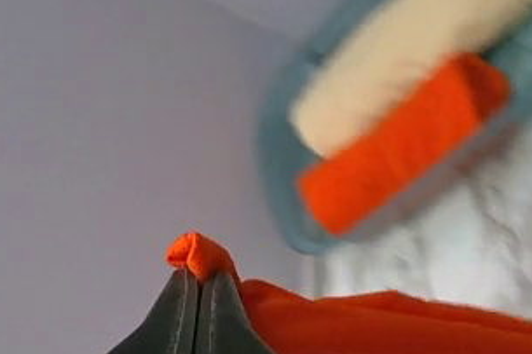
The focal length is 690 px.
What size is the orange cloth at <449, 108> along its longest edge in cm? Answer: It comes to about 22.3 centimetres.
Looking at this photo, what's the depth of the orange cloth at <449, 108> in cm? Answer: The depth is 60.5 centimetres.
